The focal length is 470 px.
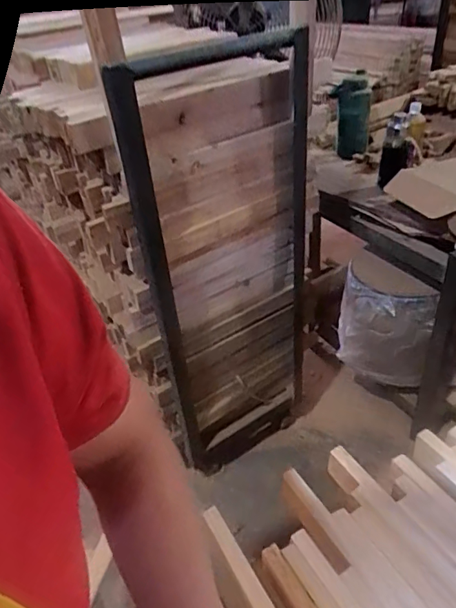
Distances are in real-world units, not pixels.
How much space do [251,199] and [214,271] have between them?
7.42 inches

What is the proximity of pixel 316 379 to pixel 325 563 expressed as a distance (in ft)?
4.66

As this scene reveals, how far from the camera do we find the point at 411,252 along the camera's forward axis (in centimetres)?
133.1

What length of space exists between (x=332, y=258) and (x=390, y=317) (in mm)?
910

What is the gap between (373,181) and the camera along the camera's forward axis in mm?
1400

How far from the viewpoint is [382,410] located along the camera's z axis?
1722 millimetres

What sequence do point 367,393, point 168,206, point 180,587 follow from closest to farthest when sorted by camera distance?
point 180,587 < point 168,206 < point 367,393

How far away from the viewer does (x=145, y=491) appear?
14.59 inches

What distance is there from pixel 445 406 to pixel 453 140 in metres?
0.84

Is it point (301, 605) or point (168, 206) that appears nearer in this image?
point (301, 605)

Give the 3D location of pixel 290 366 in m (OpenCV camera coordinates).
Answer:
(0.202, 0.204, 1.513)

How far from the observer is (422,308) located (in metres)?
1.29

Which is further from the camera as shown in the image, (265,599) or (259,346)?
(259,346)

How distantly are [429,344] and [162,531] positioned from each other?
1.08 meters

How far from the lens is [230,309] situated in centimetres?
123.2

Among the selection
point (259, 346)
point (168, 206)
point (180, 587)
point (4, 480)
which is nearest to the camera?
point (4, 480)

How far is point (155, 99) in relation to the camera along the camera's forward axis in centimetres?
86.8

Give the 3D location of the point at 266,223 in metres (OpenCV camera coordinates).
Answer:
(0.088, -0.184, 1.069)

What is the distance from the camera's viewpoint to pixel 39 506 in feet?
0.72

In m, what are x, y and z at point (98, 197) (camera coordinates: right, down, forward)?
(-0.267, -0.220, 0.963)

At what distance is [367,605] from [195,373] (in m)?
0.84

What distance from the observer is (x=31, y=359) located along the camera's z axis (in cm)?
23.0
